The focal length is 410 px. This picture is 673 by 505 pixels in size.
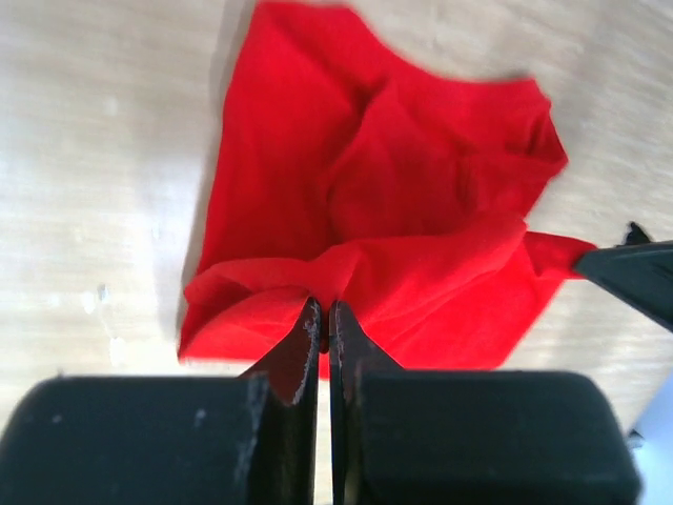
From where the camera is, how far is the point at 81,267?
237 millimetres

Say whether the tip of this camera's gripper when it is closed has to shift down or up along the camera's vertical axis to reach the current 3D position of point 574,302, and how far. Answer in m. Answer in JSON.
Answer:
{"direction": "down", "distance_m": 0.033}

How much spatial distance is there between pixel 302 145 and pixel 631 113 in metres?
0.287

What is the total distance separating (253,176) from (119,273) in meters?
0.100

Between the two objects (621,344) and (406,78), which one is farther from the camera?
(621,344)

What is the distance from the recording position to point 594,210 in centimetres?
38.1

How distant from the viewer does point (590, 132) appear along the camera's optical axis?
334 mm

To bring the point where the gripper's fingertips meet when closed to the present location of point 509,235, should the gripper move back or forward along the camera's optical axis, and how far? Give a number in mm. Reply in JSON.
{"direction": "forward", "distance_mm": 84}

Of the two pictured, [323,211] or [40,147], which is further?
[323,211]

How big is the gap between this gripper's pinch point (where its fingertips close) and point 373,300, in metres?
0.042

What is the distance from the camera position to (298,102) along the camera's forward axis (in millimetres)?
237

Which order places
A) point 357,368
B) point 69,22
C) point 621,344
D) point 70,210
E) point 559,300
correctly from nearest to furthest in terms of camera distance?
point 357,368 < point 69,22 < point 70,210 < point 559,300 < point 621,344

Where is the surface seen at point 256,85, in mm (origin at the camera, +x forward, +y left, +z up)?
(223, 44, 92)

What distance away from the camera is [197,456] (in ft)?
0.098

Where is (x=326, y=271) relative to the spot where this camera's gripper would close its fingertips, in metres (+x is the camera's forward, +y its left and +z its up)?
(0.011, 0.001, 0.012)

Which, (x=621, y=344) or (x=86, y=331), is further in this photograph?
(x=621, y=344)

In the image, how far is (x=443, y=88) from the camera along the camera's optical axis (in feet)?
0.871

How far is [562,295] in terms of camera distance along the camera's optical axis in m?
0.424

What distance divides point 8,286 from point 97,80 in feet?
0.411

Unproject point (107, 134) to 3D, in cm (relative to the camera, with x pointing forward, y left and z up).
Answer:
(21.2, 11.9, 6.2)

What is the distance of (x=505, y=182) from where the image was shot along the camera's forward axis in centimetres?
31.5

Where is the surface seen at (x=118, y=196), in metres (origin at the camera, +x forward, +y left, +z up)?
(0.227, 0.121, 0.032)

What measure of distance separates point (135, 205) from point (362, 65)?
0.153m

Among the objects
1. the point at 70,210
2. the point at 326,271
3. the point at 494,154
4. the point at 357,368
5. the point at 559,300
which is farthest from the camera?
the point at 559,300

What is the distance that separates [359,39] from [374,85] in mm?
27

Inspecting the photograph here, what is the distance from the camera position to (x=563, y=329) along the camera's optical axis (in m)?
0.455

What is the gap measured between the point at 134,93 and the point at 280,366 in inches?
7.31
